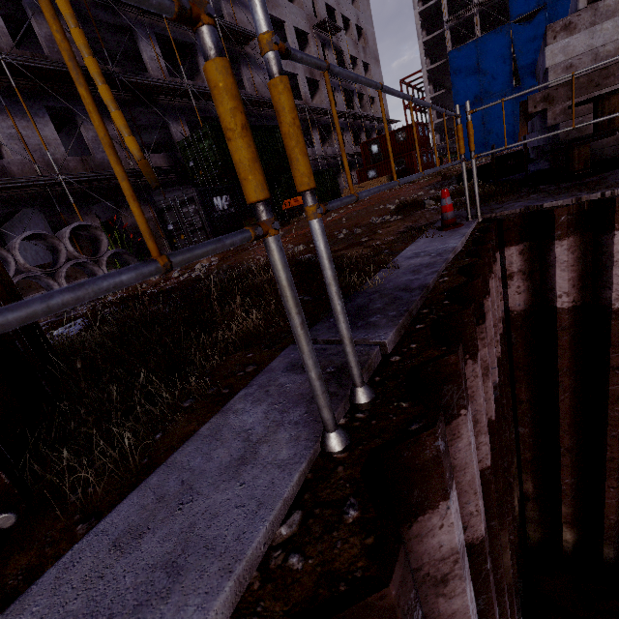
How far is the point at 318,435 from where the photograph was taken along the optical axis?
45.5 inches

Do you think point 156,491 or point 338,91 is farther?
point 338,91

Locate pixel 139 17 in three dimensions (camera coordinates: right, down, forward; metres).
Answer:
(-9.00, -15.46, 16.41)

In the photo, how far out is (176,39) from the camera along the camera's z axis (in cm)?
1823

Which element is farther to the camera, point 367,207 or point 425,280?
point 367,207

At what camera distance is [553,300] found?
3879mm

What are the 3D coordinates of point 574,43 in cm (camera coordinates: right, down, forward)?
(426, -428, 497)

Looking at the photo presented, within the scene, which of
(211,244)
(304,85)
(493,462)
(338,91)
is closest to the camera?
(211,244)

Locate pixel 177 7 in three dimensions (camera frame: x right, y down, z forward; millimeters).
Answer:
(-285, -652, 667)

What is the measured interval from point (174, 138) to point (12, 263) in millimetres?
12767

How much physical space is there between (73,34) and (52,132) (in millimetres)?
3751

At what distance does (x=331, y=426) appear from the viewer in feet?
3.59

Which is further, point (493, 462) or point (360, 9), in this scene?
point (360, 9)

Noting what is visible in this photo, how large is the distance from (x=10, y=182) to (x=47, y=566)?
14483 mm

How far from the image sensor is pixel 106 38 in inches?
677

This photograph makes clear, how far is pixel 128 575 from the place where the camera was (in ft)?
2.80

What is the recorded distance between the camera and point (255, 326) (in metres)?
2.54

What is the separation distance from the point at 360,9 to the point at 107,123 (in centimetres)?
4246

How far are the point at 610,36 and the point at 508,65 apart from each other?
5576cm

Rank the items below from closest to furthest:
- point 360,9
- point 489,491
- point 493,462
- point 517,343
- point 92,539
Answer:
1. point 92,539
2. point 489,491
3. point 493,462
4. point 517,343
5. point 360,9

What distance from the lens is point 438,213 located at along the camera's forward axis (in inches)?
215

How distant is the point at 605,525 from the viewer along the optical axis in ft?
15.5

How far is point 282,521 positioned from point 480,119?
62.6 meters
